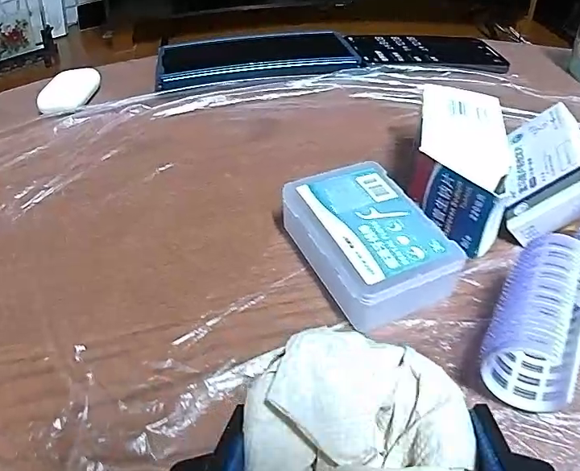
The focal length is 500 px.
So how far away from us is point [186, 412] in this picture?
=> In this image, the depth of point [186, 412] is roughly 180 mm.
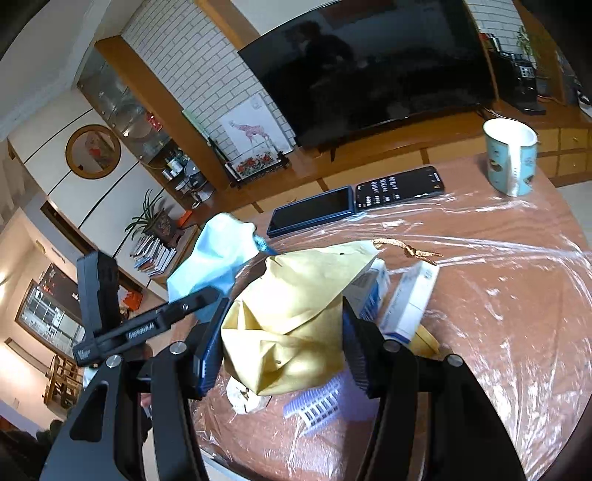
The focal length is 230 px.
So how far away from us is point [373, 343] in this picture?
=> In this image, the depth of point [373, 343] is roughly 75 mm.
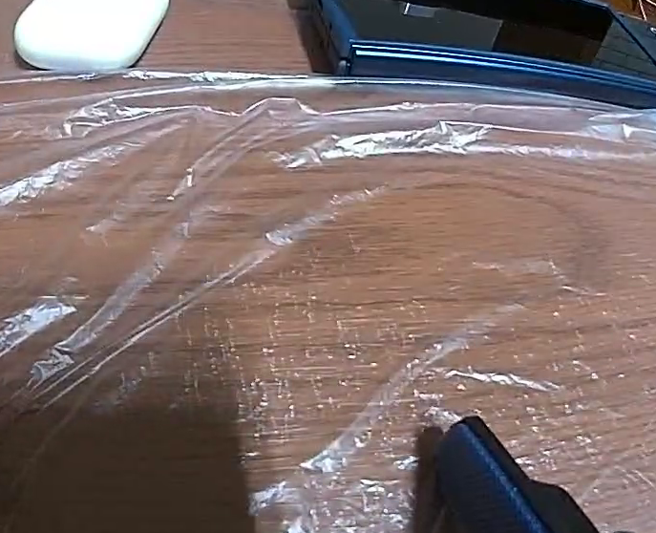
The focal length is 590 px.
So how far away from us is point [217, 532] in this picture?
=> In this image, the depth of point [217, 532] is roughly 102 mm.
